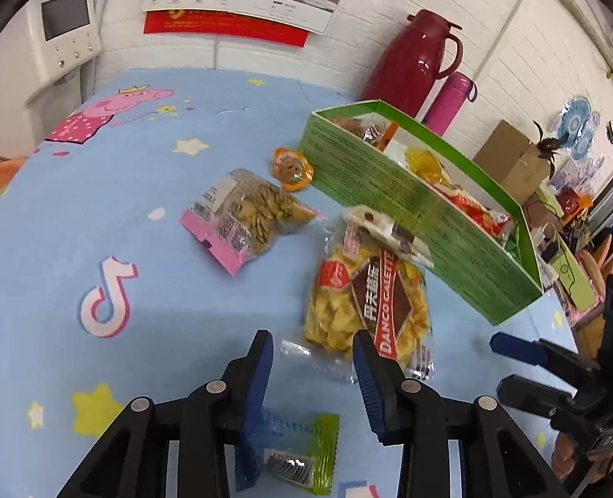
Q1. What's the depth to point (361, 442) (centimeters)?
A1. 11.9 centimeters

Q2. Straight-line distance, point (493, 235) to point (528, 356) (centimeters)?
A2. 12.5 centimeters

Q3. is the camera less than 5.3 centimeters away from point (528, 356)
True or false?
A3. false

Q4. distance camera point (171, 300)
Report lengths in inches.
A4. 5.6 inches

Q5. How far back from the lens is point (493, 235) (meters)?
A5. 0.212 meters

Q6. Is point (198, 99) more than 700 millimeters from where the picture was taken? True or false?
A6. false

